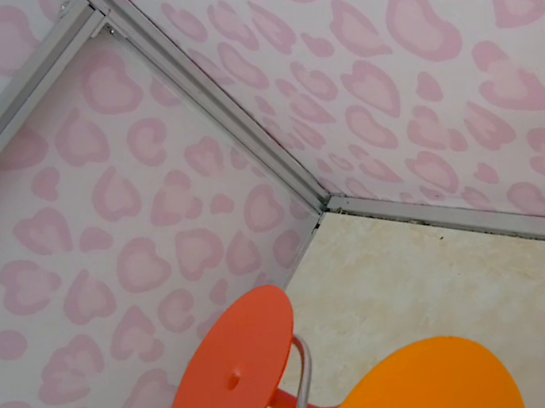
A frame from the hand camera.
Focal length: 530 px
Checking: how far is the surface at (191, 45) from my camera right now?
73.1 cm

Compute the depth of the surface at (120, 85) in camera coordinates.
75.6 cm

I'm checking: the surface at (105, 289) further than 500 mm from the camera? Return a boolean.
True

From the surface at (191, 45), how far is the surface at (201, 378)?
55.9 cm

